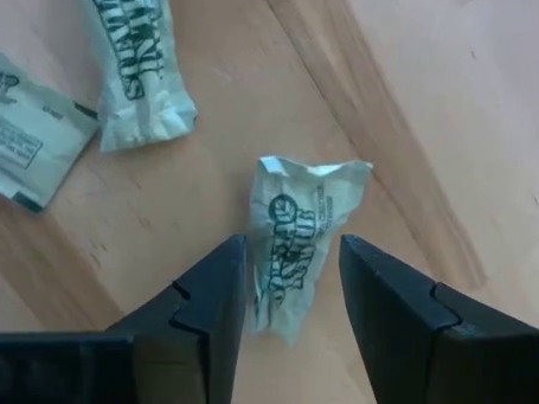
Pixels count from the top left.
the green sachet at x=300, y=254 L-R distance from jaws (metres; positive means right): -0.001
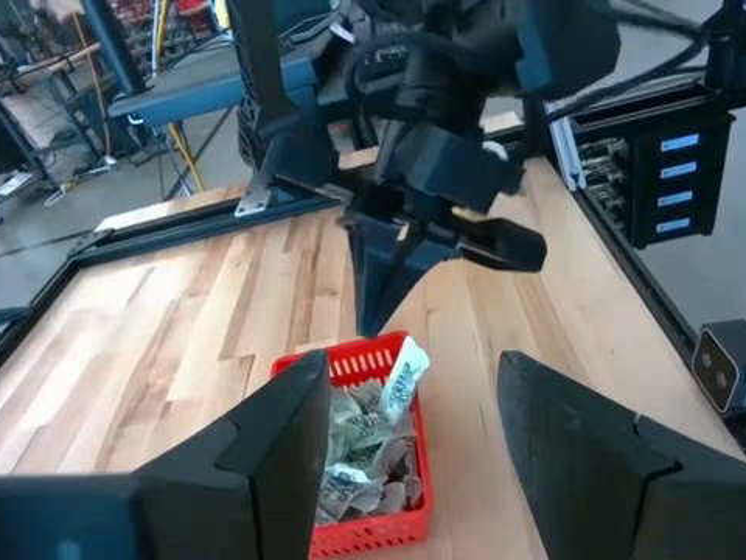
the tray at x=372, y=532 L-R distance from jaws (metres; positive means right): -0.009
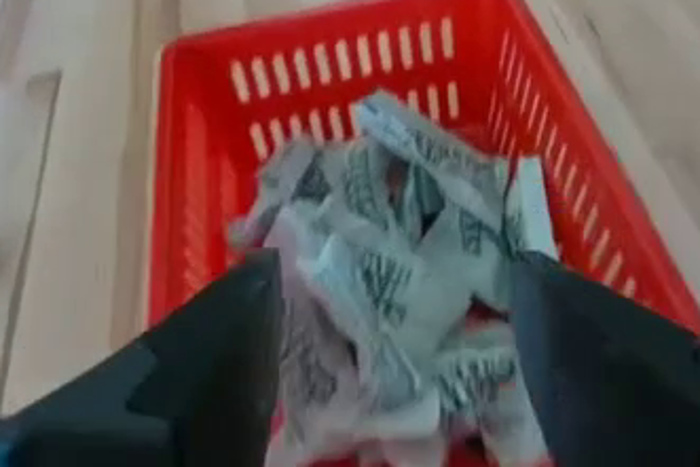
the red tray at x=208, y=136 L-R distance from jaws (metres; positive means right): -0.052
